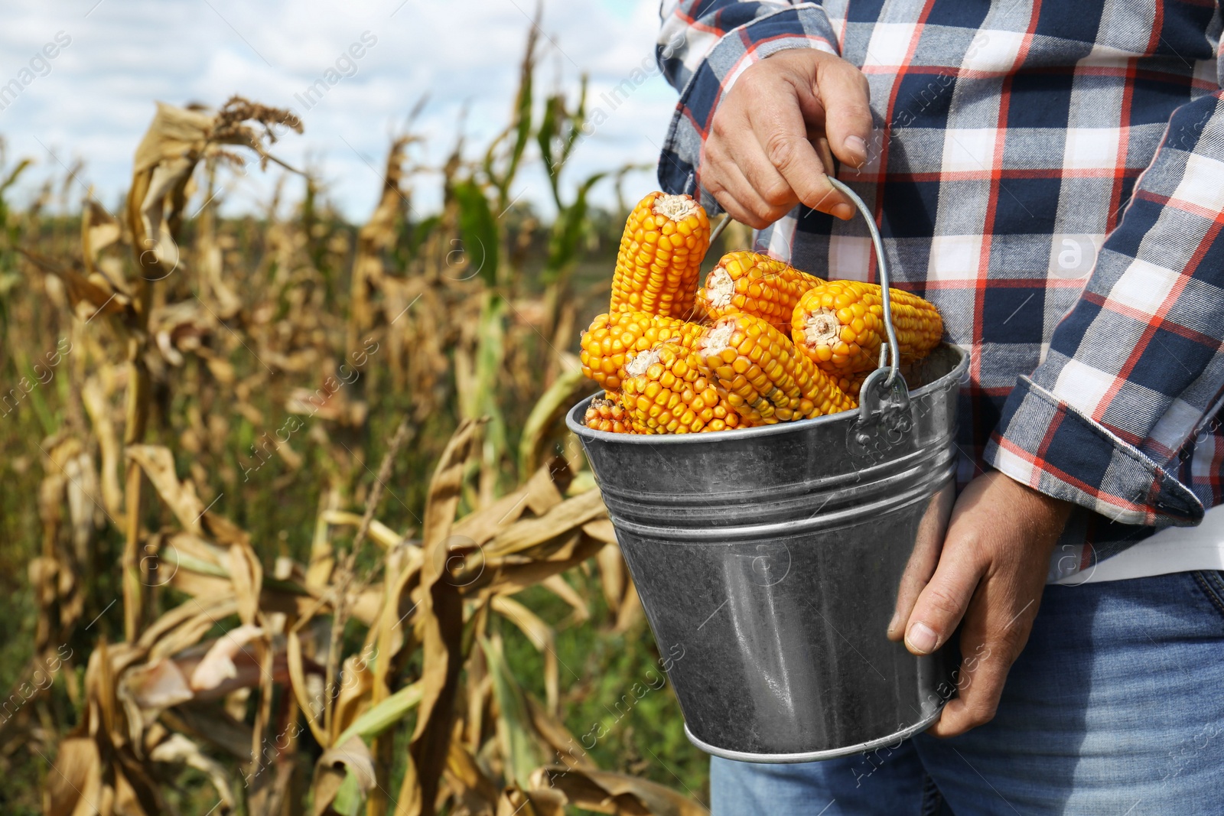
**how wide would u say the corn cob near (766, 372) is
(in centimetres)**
5.4 centimetres.

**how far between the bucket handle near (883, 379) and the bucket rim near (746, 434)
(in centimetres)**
8.7 centimetres.

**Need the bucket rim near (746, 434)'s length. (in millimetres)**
235 millimetres.

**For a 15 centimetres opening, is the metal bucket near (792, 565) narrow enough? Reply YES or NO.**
NO.

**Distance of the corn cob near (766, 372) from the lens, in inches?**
28.5 inches.

